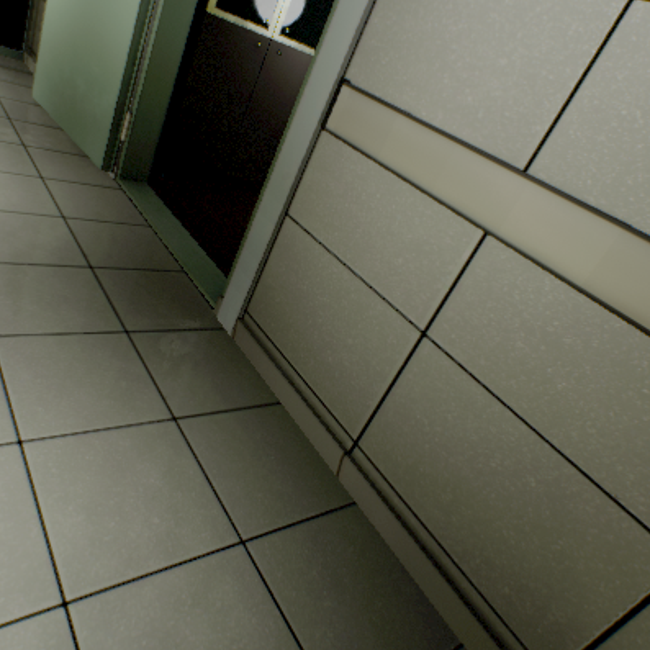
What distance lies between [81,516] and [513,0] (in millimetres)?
1814

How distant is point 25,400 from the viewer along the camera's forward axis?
5.20ft

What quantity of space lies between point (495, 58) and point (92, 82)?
113 inches

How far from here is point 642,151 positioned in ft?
4.09

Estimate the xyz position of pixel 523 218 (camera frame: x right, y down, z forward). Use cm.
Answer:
(50, -28, 139)

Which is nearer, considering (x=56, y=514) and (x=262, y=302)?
(x=56, y=514)

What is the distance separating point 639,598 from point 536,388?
50 centimetres

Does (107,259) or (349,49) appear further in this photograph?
(107,259)

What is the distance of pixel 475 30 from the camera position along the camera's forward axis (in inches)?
59.8

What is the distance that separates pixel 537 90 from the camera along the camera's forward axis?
55.3 inches

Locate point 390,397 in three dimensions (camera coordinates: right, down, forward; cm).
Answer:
(21, 23, 178)

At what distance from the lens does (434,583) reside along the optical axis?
5.44 feet

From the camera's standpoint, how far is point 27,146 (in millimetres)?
3209

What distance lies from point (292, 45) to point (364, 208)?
2.55 metres

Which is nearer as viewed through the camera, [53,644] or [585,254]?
[53,644]

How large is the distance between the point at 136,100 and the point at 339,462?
256 centimetres

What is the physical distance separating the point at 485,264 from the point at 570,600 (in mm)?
878

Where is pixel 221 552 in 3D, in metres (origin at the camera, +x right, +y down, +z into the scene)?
(-0.30, 0.63, 1.47)

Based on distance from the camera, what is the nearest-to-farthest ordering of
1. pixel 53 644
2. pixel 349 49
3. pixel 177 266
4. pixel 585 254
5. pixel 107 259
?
1. pixel 53 644
2. pixel 585 254
3. pixel 349 49
4. pixel 107 259
5. pixel 177 266

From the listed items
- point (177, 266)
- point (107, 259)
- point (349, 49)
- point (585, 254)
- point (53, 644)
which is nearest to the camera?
point (53, 644)

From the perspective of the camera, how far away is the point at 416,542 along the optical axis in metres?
1.70

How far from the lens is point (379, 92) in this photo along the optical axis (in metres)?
1.77

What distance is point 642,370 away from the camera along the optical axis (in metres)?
1.27
